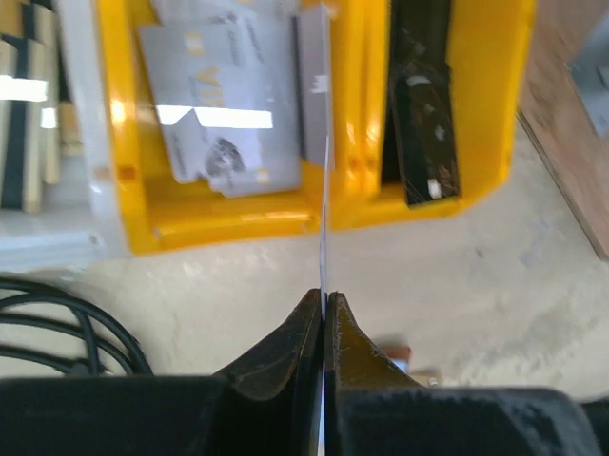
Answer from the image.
Which one is more in the foreground, pixel (200, 89) or pixel (474, 313)?
Pixel (200, 89)
Which one is more in the foreground, pixel (191, 325) or pixel (303, 64)?
Pixel (303, 64)
Which one is more in the foreground, pixel (473, 142) or pixel (10, 49)?
Pixel (10, 49)
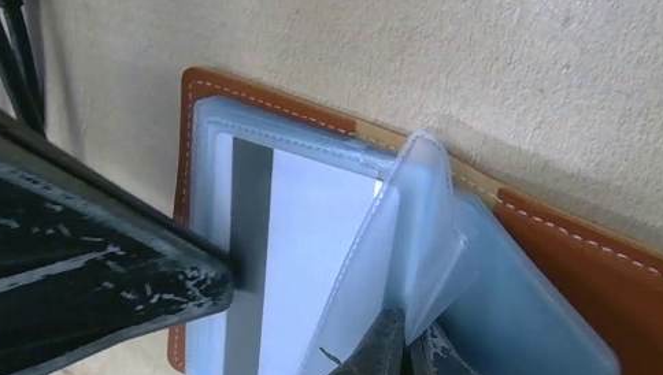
Which one is more in the foreground, pixel (403, 121) or pixel (244, 233)?
Pixel (403, 121)
Which one is more in the foreground, pixel (425, 40) or pixel (166, 80)?
Pixel (425, 40)
